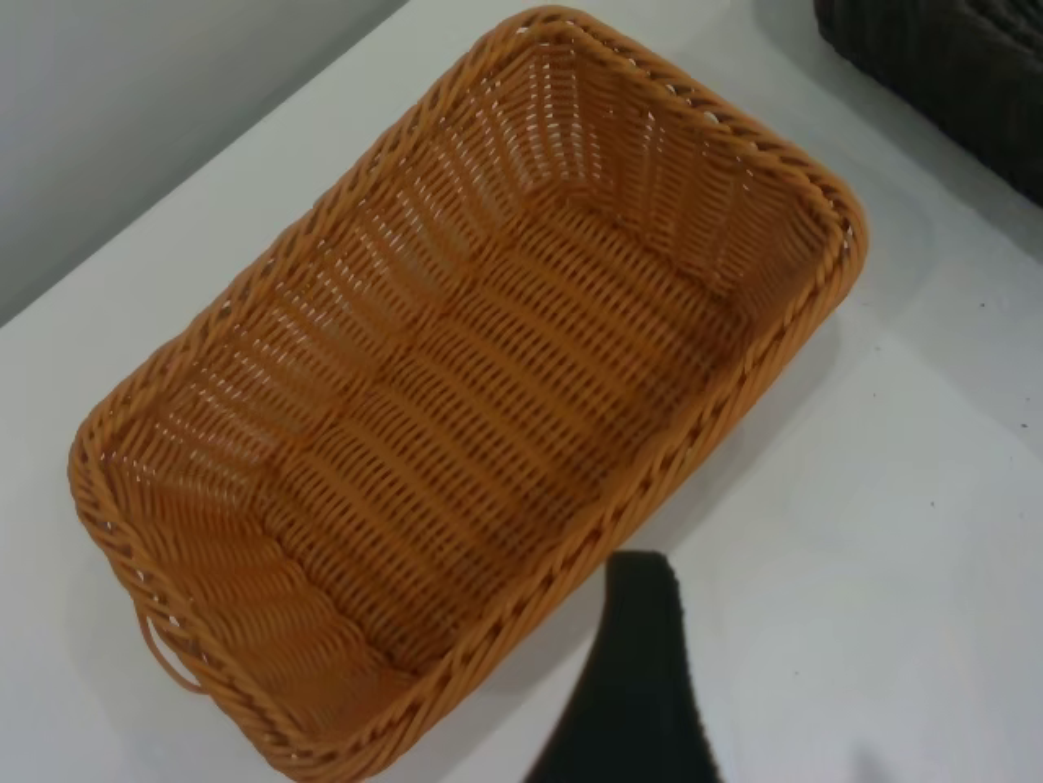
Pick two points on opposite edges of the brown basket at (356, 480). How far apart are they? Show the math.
Physical span ≈ 33.8 cm
Edge pixels: (176, 651), (738, 114)
Apparent span = √((738 - 176)² + (651 - 114)²) = 777 px
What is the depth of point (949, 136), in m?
0.51
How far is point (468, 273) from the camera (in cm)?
56.3
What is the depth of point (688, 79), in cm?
46.5
